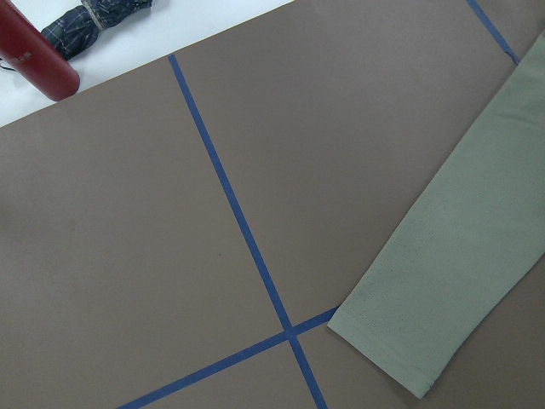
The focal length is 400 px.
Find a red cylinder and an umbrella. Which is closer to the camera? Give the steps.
Red cylinder: pixel (29, 53), depth ≈ 56.0 cm
Umbrella: pixel (72, 33), depth ≈ 64.4 cm
Depths: 56.0 < 64.4
Closer: red cylinder
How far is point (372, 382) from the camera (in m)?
0.418
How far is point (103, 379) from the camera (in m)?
0.440
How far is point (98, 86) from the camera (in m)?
0.541
